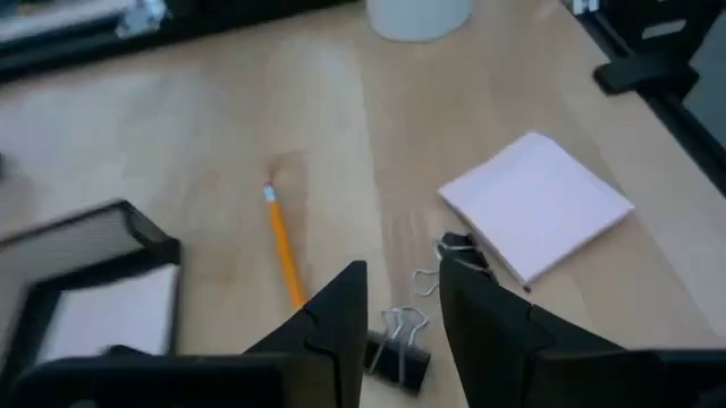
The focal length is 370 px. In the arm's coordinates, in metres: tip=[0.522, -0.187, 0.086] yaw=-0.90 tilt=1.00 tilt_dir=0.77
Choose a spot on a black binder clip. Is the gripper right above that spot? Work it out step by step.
Black binder clip: at (396, 347)
Going straight down, the gripper lands at: (413, 347)
Offset right in the image: about -0.008 m
Offset up in the image: about 0.000 m
Image right, in the arm's axes = (cos(yaw), sin(yaw)) = (cos(-0.90), sin(-0.90)) = (0.622, -0.783)
Image up, in the arm's axes = (-sin(yaw), cos(yaw)) = (0.783, 0.622)
Move = offset right * image right + offset up * image up = -0.008 * (0.622, -0.783) + 0.000 * (0.783, 0.622) = (-0.005, 0.006) m
Target = tip + move = (0.522, -0.187) + (-0.005, 0.006) = (0.517, -0.181) m
Distance to move = sqrt((-0.005)^2 + 0.006^2) = 0.008 m
Lined up (within 0.02 m)? 0.008 < 0.02, so yes
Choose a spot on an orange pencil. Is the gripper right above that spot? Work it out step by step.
Orange pencil: at (284, 246)
Going straight down, the gripper lands at: (413, 347)
Offset right in the image: about -0.073 m
Offset up in the image: about 0.061 m
Image right, in the arm's axes = (cos(yaw), sin(yaw)) = (cos(-0.90), sin(-0.90)) = (0.622, -0.783)
Image up, in the arm's axes = (-sin(yaw), cos(yaw)) = (0.783, 0.622)
Move = offset right * image right + offset up * image up = -0.073 * (0.622, -0.783) + 0.061 * (0.783, 0.622) = (0.002, 0.095) m
Target = tip + move = (0.522, -0.187) + (0.002, 0.095) = (0.524, -0.092) m
Distance to move = sqrt(0.002^2 + 0.095^2) = 0.095 m
Lined up (within 0.02 m)? 0.095 >= 0.02, so no
